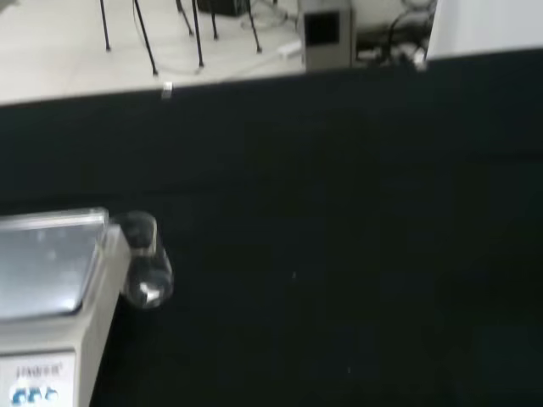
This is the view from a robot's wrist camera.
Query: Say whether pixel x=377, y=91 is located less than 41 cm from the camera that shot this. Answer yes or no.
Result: No.
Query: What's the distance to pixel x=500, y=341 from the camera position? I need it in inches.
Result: 21.2 in.
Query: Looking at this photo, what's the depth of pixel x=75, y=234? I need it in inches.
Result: 24.0 in.
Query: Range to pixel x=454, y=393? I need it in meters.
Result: 0.502 m.
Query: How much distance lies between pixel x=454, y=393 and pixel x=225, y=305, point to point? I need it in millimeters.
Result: 260 mm.
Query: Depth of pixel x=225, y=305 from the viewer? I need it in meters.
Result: 0.605 m.
